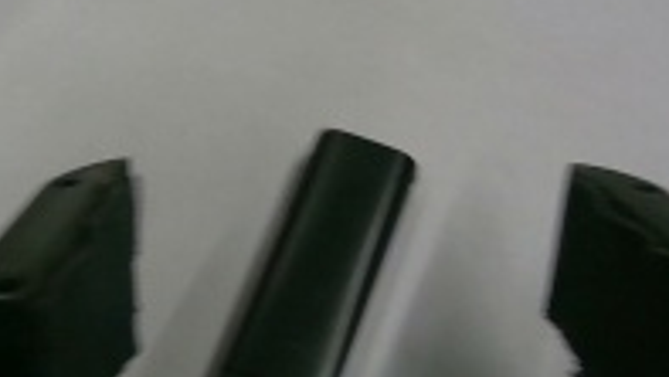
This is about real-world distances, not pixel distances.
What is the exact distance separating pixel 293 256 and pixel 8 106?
60mm

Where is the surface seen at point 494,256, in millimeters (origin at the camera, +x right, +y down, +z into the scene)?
(27, 11, 126)

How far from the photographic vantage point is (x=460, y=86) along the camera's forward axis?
5.69 inches

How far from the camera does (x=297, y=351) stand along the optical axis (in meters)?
0.106

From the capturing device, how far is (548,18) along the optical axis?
6.18 inches

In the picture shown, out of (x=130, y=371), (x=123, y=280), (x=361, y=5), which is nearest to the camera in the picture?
(x=123, y=280)

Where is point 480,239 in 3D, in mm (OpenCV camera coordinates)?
(25, 9, 127)

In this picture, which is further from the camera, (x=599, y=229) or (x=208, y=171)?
(x=208, y=171)

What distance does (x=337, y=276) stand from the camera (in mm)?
113

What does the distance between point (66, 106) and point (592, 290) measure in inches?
3.66

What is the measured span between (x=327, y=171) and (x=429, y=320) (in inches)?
1.14

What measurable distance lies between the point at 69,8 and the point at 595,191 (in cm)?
10.5

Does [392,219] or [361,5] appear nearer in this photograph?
[392,219]

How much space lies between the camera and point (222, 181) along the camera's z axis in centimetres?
12.6

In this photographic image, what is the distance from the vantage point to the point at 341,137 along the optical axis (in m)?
0.124

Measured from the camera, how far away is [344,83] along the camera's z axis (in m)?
0.141

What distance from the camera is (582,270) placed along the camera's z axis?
0.300 ft

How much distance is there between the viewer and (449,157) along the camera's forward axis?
13.6cm

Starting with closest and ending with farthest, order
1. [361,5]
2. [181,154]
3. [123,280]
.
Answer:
[123,280] → [181,154] → [361,5]

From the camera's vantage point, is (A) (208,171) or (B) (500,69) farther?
(B) (500,69)

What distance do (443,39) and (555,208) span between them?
42mm

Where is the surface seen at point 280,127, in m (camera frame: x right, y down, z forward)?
(-0.010, -0.011, 0.134)

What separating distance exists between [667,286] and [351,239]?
5.0 centimetres
